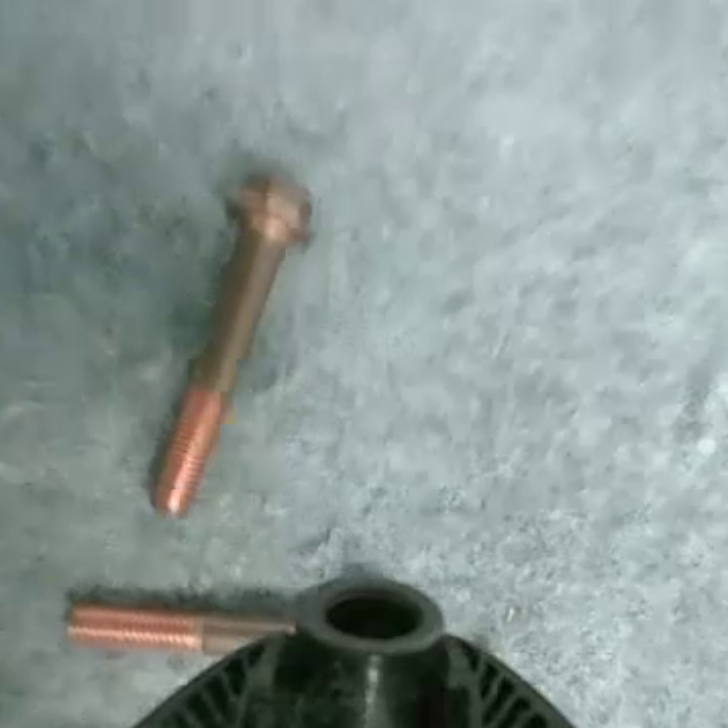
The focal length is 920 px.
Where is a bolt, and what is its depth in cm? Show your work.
Position in the image: (272, 209)
Endpoints: (191, 502), (281, 182)
Apparent size = √((281 - 191)² + (502 - 182)²) = 332 px
Physical size ≈ 7.2 cm
Depth = focal length · physical size / apparent size = 920 · 7.2 / 332 = 20.0 cm
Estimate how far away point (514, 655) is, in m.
0.211
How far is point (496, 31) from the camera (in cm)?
21.4
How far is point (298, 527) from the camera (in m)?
0.208
